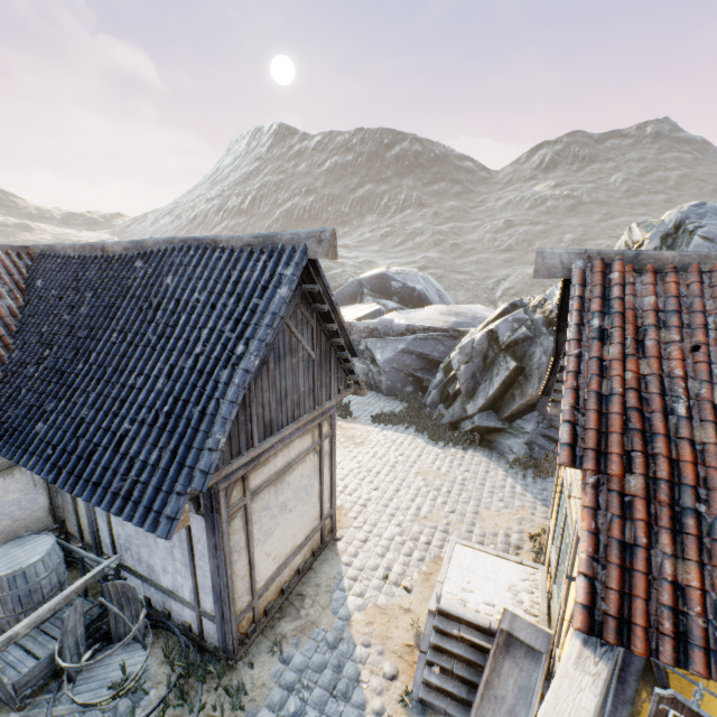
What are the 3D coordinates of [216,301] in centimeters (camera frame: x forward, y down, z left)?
(507, -80, 201)

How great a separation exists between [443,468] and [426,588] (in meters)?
4.22

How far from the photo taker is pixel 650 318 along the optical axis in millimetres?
3701

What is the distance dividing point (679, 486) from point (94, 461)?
6101mm

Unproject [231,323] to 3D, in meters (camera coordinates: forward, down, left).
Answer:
(4.73, -0.47, 1.68)

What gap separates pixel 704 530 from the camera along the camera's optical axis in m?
2.85

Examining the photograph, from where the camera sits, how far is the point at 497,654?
15.6 feet

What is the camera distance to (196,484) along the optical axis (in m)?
3.73

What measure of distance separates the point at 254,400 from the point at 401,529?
5019 millimetres

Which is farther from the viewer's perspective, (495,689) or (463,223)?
(463,223)

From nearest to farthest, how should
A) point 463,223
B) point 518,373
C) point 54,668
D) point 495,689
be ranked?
1. point 495,689
2. point 54,668
3. point 518,373
4. point 463,223

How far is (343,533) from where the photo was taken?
785 centimetres

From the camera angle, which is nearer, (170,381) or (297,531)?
(170,381)

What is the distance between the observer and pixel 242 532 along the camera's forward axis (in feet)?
16.8

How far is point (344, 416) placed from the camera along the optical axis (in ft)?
45.1

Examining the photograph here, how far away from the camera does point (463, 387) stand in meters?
12.7

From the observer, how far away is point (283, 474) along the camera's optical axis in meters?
5.87

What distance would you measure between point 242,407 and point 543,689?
5.28m

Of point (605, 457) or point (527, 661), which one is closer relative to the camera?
point (605, 457)

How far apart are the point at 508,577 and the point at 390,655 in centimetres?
222

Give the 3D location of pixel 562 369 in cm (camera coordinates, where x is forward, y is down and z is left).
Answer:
(600, 18, -342)

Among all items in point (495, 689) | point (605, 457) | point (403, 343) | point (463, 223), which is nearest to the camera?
point (605, 457)

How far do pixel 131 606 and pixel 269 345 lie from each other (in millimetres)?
4548
